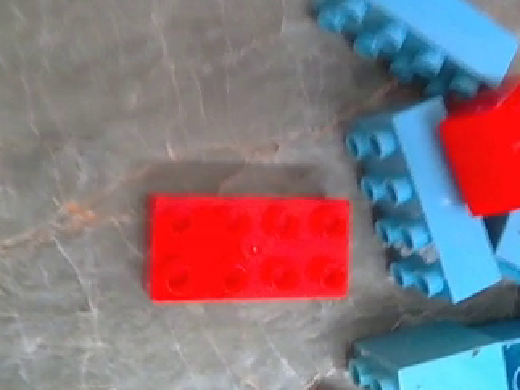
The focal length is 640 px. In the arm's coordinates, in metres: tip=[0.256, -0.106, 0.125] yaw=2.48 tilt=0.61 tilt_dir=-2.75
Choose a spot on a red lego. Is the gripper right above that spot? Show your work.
Red lego: pixel (240, 247)
Where the gripper would land: (151, 269)
Gap right in the picture ≈ 0.026 m
Gap up in the picture ≈ 0.005 m
Picture right, in the arm's axes = (cos(yaw), sin(yaw)) = (cos(2.48), sin(2.48)) = (-0.789, 0.614)
Picture up, in the arm's axes = (-sin(yaw), cos(yaw)) = (-0.614, -0.789)
Move = gap right × picture right + gap up × picture up = 0.026 × (-0.789, 0.614) + 0.005 × (-0.614, -0.789) = (-0.024, 0.012) m
Goal = tip + move = (0.256, -0.106) + (-0.024, 0.012) = (0.232, -0.094) m
Length of the move = √((-0.024)² + 0.012²) = 0.027 m
Lined up (within 0.02 m)? 0.027 ≥ 0.02, so no
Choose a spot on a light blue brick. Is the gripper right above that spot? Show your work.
Light blue brick: pixel (404, 20)
Where the gripper would land: (151, 269)
Gap right in the picture ≈ 0.078 m
Gap up in the picture ≈ 0.076 m
Picture right, in the arm's axes = (cos(yaw), sin(yaw)) = (cos(2.48), sin(2.48)) = (-0.789, 0.614)
Picture up, in the arm's axes = (-sin(yaw), cos(yaw)) = (-0.614, -0.789)
Move = gap right × picture right + gap up × picture up = 0.078 × (-0.789, 0.614) + 0.076 × (-0.614, -0.789) = (-0.108, -0.012) m
Goal = tip + move = (0.256, -0.106) + (-0.108, -0.012) = (0.148, -0.118) m
Length of the move = √((-0.108)² + (-0.012)²) = 0.109 m
Lined up (within 0.02 m)? 0.109 ≥ 0.02, so no
